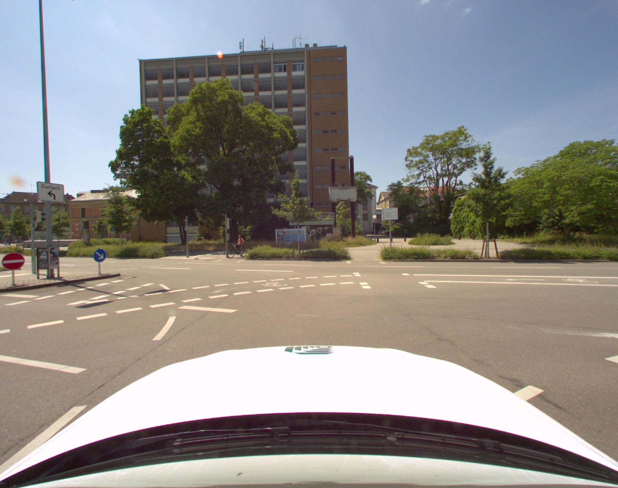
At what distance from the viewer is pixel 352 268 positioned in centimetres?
1472

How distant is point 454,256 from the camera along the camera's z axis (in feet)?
58.9

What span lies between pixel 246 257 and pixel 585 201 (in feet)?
91.8

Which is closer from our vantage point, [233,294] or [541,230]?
[233,294]

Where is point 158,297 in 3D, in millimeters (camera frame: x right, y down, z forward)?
(-4218, 1465, 8103)

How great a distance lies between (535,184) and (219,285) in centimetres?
2485

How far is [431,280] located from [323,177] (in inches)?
1973

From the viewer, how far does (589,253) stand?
632 inches

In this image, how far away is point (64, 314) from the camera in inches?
250

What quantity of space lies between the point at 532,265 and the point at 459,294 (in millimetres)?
10353

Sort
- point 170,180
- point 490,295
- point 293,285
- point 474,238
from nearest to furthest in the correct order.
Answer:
point 490,295, point 293,285, point 170,180, point 474,238

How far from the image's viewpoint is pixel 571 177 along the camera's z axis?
20.4 m

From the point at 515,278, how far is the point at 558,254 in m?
9.20

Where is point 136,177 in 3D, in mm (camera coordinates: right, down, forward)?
(-18283, -6927, 30292)

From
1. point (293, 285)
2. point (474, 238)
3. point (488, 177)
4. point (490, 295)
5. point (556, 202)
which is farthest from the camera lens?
point (474, 238)

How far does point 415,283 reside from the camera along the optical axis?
9.59 meters

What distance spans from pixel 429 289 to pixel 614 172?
19947 mm

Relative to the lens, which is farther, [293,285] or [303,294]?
[293,285]

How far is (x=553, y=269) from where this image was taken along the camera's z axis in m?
13.0

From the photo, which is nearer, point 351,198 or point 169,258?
point 169,258

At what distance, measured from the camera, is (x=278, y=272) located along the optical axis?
13153 mm

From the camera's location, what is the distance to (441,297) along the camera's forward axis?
738 cm

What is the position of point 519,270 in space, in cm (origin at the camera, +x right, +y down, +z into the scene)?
(912, 112, 1288)
